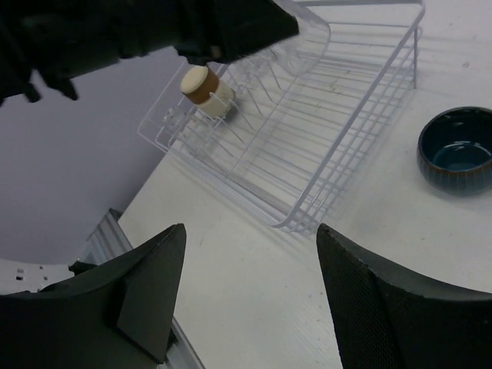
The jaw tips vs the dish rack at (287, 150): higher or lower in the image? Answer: lower
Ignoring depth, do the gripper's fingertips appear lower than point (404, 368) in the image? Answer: no
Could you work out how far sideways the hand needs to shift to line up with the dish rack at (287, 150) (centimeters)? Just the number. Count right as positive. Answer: 5.9
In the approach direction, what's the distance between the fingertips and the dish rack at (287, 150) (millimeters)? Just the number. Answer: 281
